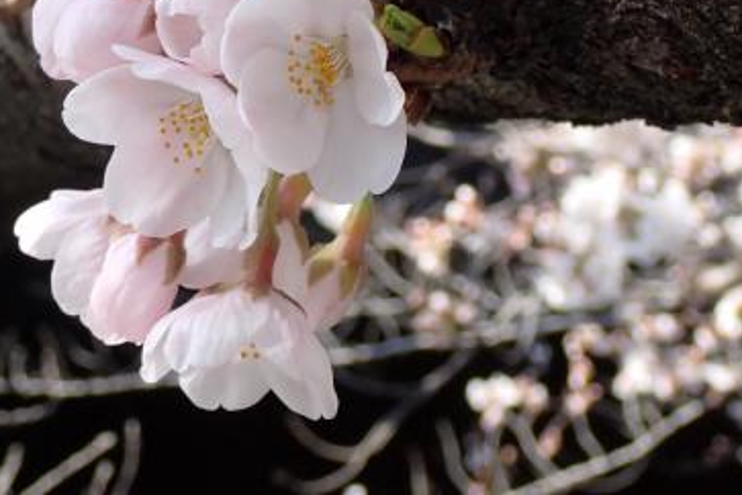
What is the longest measurement of the flower petal @ [279, 115]? In mm, please. 18 mm
I want to know how far the cherry blossom @ [317, 84] is from the camera. In mm, please. 254 mm
What distance separates the flower petal @ [279, 115] from the camera? In mm, please. 248 mm
